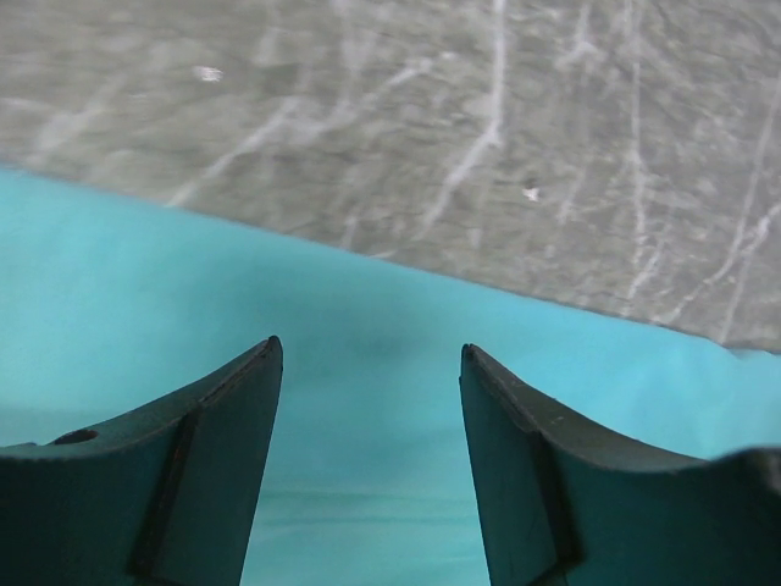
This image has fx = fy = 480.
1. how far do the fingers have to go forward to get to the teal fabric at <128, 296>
3.8 centimetres
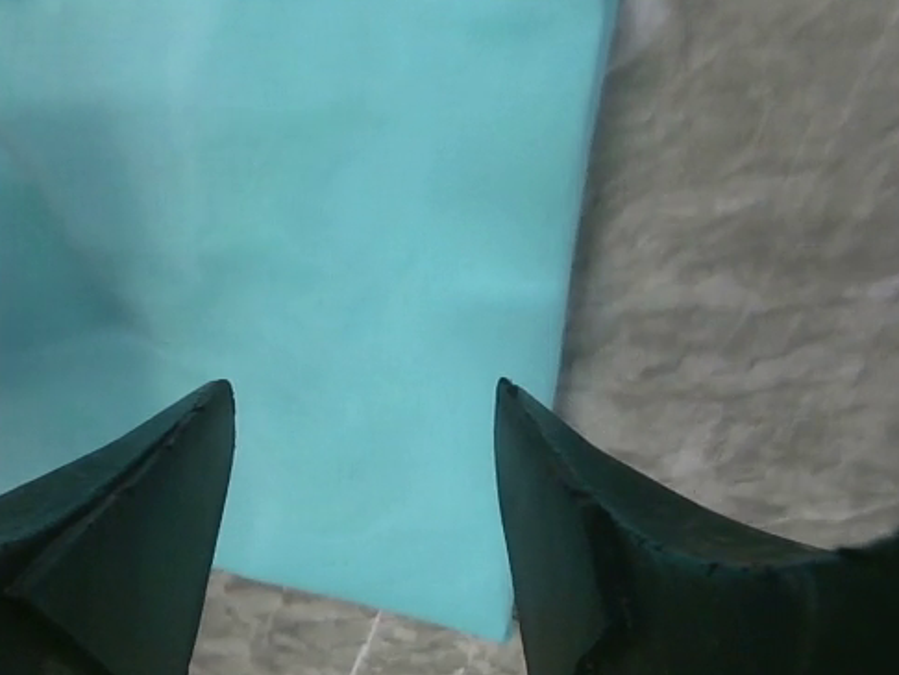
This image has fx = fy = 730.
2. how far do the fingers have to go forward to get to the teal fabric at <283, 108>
11.2 centimetres
